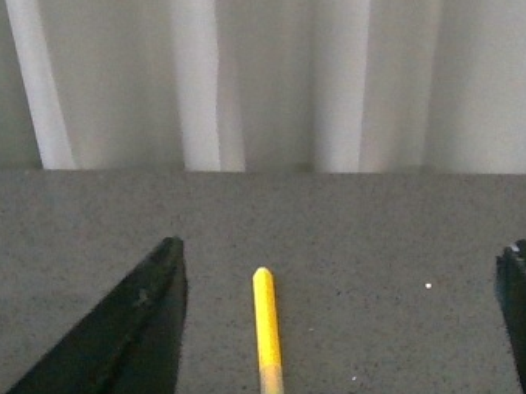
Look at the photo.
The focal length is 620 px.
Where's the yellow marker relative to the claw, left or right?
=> Left
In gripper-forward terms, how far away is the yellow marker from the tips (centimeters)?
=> About 24.4 centimetres
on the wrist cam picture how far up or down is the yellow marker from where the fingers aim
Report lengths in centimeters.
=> 29.1 centimetres down
